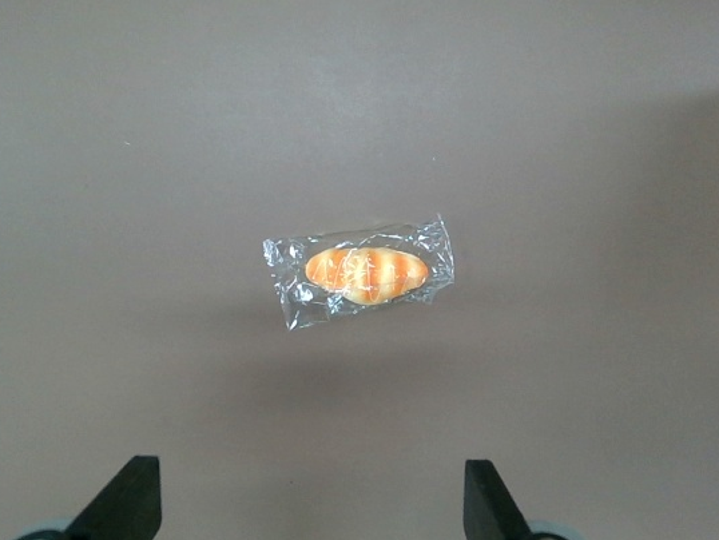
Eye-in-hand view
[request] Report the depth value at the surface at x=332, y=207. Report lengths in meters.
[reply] Somewhere near 0.54 m.
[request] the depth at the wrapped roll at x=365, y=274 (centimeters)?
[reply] The depth is 54 cm.
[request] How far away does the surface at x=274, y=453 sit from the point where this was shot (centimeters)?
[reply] Close to 58 cm.
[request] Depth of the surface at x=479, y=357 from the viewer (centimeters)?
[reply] Around 57 cm.
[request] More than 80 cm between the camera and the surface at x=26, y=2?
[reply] No.
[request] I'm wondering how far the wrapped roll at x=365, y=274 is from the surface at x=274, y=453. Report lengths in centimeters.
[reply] About 23 cm.
